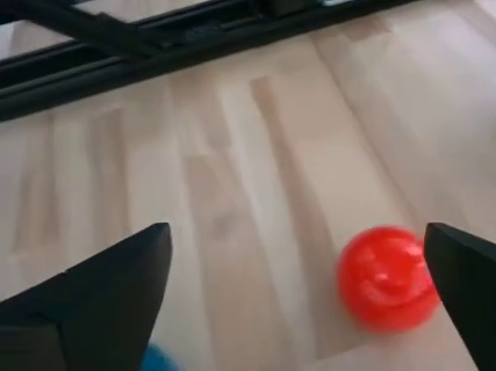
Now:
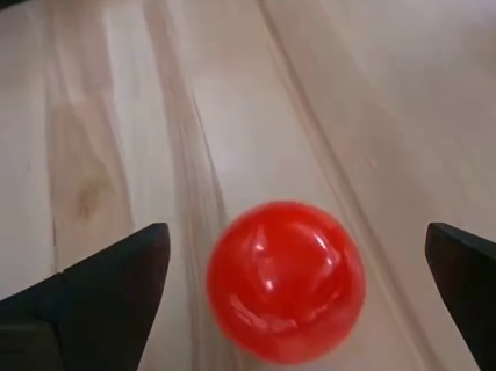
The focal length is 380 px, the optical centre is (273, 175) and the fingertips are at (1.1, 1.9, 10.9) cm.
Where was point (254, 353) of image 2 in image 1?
[368, 324]
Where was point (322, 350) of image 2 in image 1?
[410, 325]
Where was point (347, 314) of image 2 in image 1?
[428, 302]
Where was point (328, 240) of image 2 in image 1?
[418, 251]
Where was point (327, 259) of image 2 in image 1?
[417, 264]
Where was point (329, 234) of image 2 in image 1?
[418, 247]
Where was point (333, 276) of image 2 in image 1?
[422, 274]
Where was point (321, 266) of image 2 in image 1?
[414, 267]
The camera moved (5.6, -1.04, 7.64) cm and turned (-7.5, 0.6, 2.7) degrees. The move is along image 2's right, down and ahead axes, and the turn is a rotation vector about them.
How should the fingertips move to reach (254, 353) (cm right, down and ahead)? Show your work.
Match in image 1: (368, 324)
Lens distortion: small
With the camera's turn undone = (368, 324) rotated by (7.5, -0.6, -2.7) degrees = (366, 265)
Parallax in x = 366 - 254 = 112 px
Pixels from centre = 366 - 273 = 93 px
Depth = (focal length * move right - pixels from centre * move ahead) / parallax = (380 * 5.6 - 93 * 7.64) / 112 = (2128 - 710.52) / 112 = 1417.48 / 112 = 12.7 cm
Right of the camera = (x - centre x) * depth / focal length = (254 - 273) * 12.7 / 380 = -0.6 cm
Down from the camera = (y - centre y) * depth / focal length = (353 - 175) * 12.7 / 380 = 5.9 cm
Offset = (right, down, depth) - fingertips = (-0.6, 5.9, 12.7) - (1.1, 1.9, 10.9) = (-1.7, 4.0, 1.8) cm
Would the fingertips close on that exact spot? no
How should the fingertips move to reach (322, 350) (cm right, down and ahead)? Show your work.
Match in image 1: (410, 325)
Lens distortion: small
With the camera's turn undone = (410, 325) rotated by (7.5, -0.6, -2.7) degrees = (406, 263)
Parallax in y = 263 - 350 = -87 px
Pixels from centre = 263 - 175 = 88 px
Depth = (focal length * move down - pixels from centre * move ahead) / parallax = (380 * (-1.04) - 88 * 7.64) / (-87) = (-395.2 - 672.32) / (-87) = -1067.52 / (-87) = 12.3 cm
Right of the camera = (x - centre x) * depth / focal length = (322 - 273) * 12.3 / 380 = 1.6 cm
Down from the camera = (y - centre y) * depth / focal length = (350 - 175) * 12.3 / 380 = 5.7 cm
Offset = (right, down, depth) - fingertips = (1.6, 5.7, 12.3) - (1.1, 1.9, 10.9) = (0.5, 3.8, 1.4) cm
Would the fingertips close on that exact spot? no
